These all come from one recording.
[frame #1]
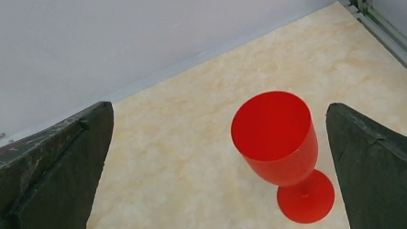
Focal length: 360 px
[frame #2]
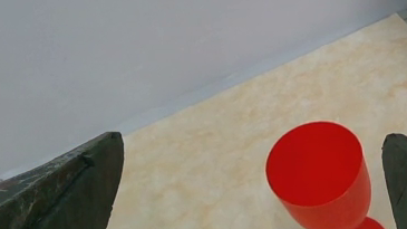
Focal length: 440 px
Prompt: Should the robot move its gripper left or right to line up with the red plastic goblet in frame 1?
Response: right

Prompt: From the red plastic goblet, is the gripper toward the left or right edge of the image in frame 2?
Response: left

